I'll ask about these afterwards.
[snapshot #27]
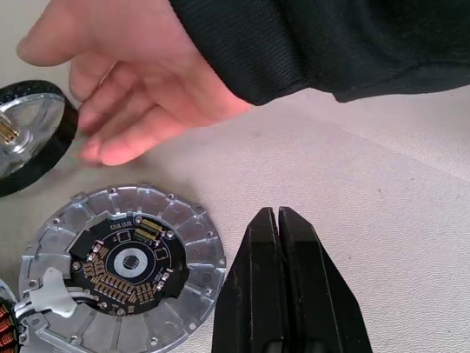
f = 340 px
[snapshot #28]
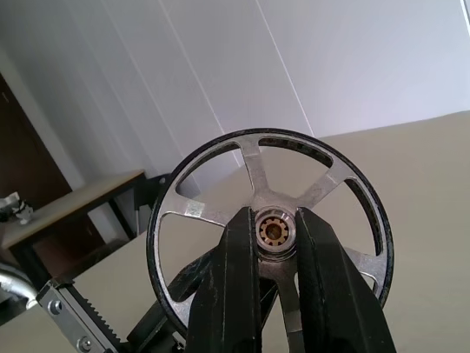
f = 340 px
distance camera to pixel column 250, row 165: 10.9cm
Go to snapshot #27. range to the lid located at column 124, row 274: 16.6cm
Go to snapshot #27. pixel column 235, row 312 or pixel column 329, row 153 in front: pixel column 235, row 312
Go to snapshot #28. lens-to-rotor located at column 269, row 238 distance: 9.7cm
